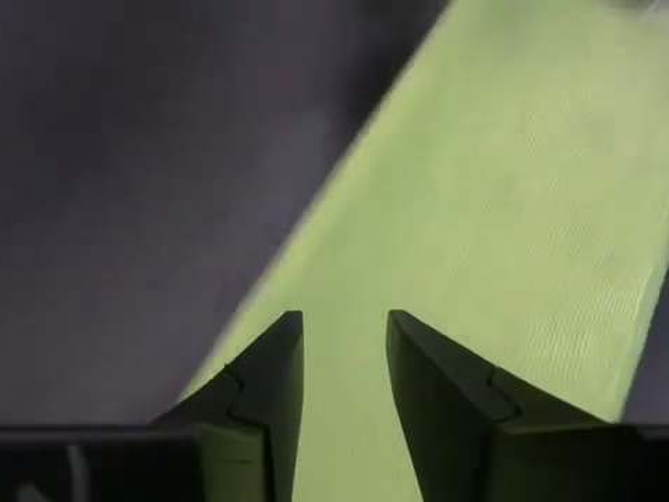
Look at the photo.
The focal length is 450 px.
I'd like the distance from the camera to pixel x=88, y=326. 169 mm
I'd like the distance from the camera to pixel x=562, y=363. 206 mm
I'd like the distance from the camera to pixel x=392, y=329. 102 mm
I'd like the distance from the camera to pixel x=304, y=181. 207 mm
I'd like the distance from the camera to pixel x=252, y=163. 204 mm
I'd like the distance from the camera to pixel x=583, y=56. 264 mm
